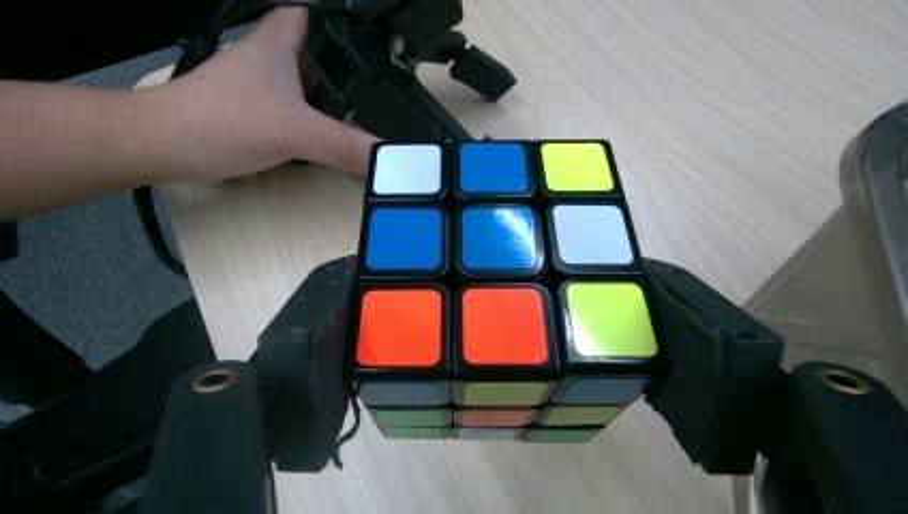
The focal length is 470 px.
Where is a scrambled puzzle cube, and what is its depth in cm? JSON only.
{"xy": [504, 266], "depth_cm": 8.9}
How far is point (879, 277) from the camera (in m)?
0.119
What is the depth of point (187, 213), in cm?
28.9
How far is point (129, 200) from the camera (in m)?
1.059
